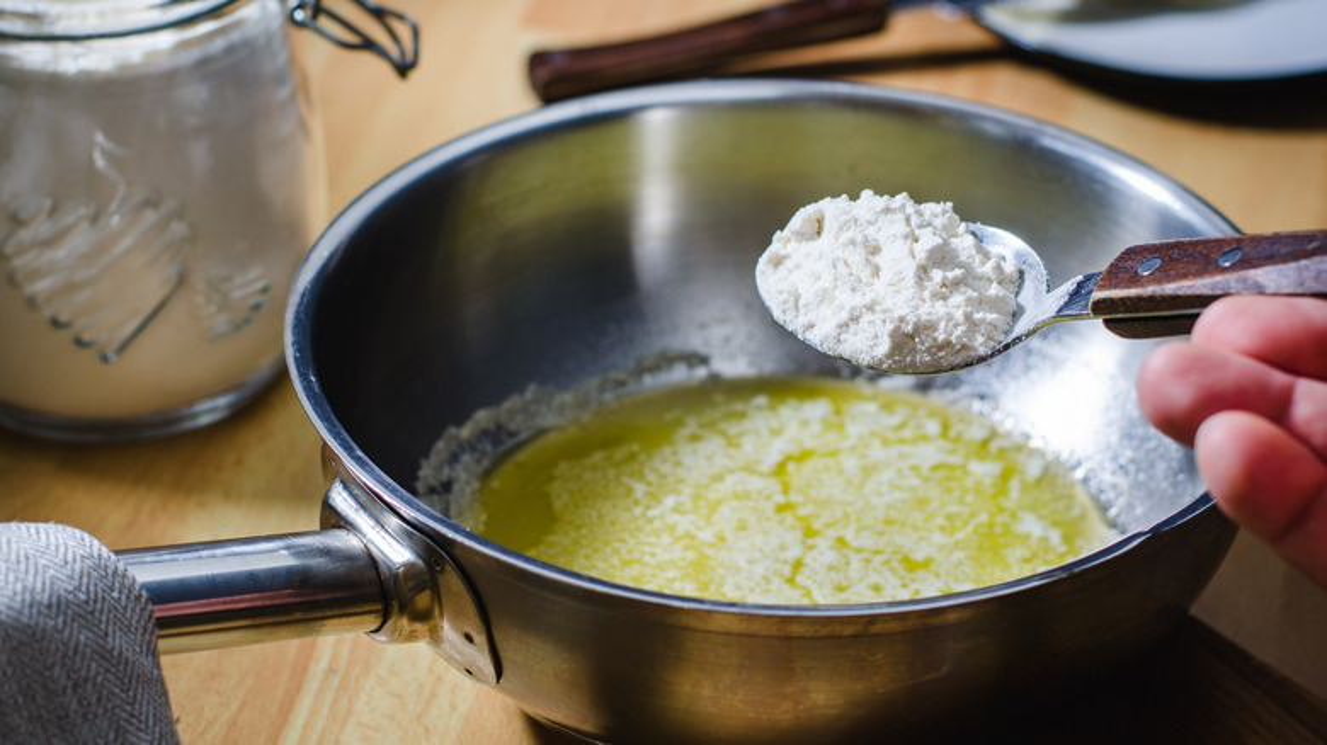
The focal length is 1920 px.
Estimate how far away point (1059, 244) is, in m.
0.478
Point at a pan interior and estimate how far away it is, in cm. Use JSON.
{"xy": [691, 247], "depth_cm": 51.3}
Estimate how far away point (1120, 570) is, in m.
0.337
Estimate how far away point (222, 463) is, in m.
0.469
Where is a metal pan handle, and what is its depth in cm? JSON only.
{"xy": [318, 587], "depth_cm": 34.3}
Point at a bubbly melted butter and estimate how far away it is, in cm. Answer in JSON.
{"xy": [786, 495], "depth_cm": 45.3}
